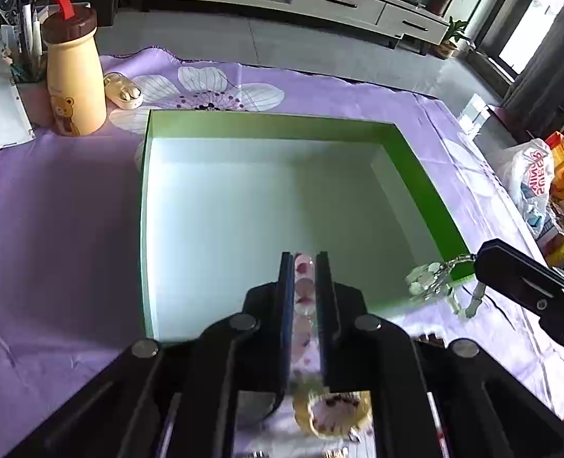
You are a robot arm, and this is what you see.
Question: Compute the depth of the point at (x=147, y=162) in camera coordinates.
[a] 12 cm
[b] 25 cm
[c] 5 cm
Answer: b

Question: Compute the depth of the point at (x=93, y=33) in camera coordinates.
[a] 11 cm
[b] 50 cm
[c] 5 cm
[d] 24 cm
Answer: d

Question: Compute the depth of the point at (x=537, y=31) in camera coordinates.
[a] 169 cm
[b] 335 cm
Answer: a

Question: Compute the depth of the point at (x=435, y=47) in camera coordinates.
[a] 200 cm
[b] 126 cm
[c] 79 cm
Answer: a

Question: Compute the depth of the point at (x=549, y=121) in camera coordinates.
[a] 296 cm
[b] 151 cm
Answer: b

